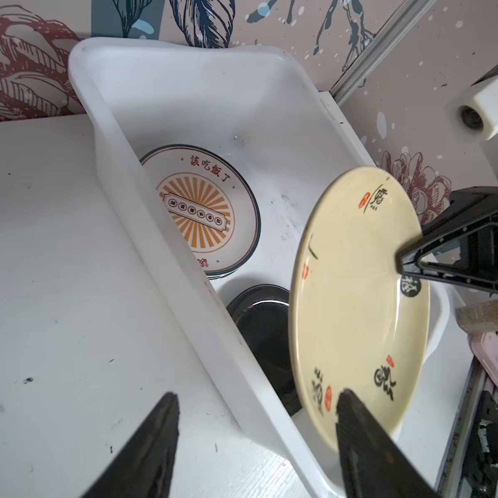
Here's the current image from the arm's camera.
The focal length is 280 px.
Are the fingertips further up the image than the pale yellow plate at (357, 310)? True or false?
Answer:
false
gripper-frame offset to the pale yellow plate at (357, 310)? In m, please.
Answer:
right: 0.066 m, down: 0.028 m, forward: 0.080 m
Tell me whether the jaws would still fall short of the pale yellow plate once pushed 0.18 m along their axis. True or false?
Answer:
false
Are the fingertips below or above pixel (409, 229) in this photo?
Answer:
below
